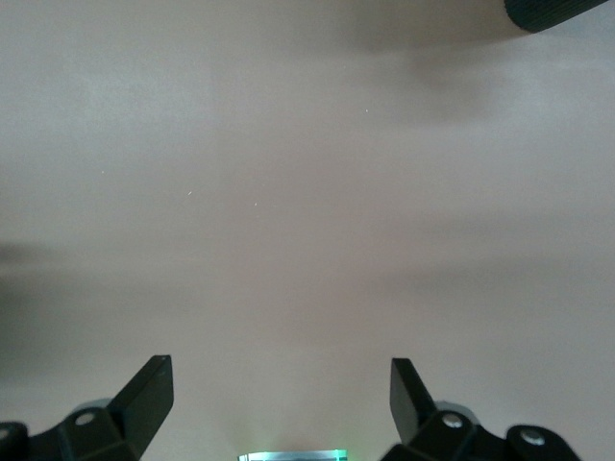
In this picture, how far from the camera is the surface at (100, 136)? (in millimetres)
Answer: about 533 millimetres
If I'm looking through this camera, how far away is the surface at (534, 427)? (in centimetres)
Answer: about 10.0 centimetres
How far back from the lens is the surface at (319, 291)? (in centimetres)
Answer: about 58.8 centimetres
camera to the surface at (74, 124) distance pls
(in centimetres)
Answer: about 52.9 centimetres
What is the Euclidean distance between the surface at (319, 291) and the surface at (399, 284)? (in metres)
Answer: about 0.126 metres
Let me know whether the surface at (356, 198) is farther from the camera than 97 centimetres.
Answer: no
